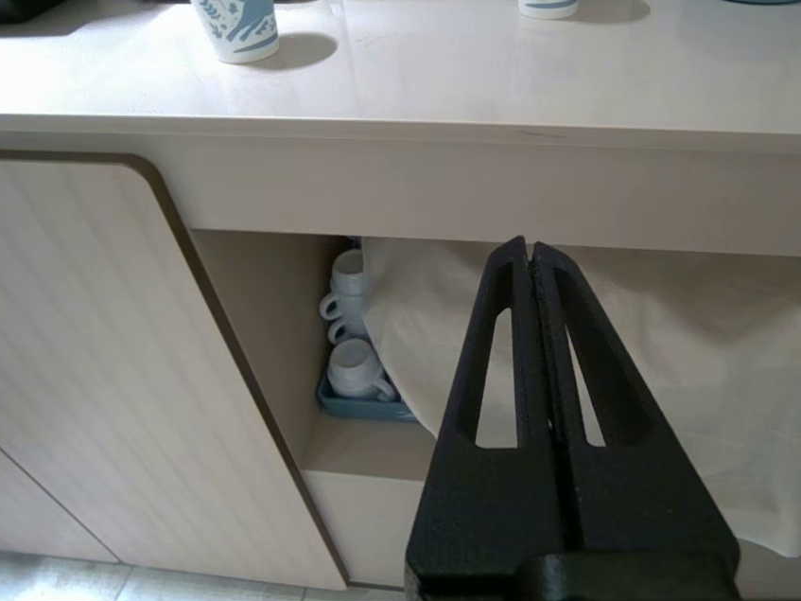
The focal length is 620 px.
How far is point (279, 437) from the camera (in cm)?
71.6
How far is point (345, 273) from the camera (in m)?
0.791
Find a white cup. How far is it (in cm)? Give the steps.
Pixel: (356, 368)
Edges: (340, 343), (368, 397)
Size in the image = sqrt((368 - 340)**2 + (397 - 343)**2) = 61 px
Real size ~ 7.9 cm
Distance = focal length * real size / size in the image = 620 * 7.9 / 61 = 80.3 cm
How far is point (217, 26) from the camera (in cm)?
46.6
